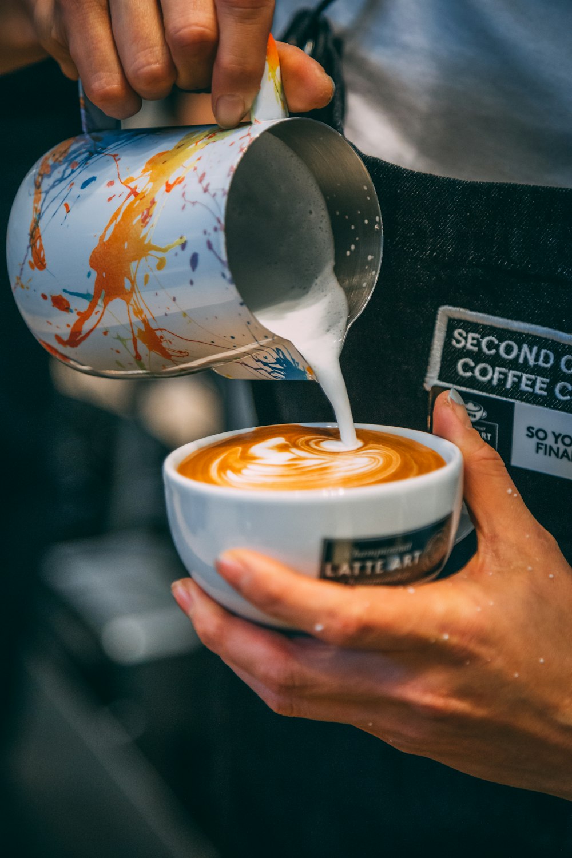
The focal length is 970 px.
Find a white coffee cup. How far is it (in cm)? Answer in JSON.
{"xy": [320, 523], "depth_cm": 30.8}
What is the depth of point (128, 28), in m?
0.355
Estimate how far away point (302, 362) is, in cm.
36.5
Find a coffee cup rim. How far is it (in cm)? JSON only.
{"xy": [317, 493], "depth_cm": 30.9}
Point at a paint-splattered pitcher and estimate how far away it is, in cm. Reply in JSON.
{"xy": [170, 245], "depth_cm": 33.2}
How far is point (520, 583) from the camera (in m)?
0.349
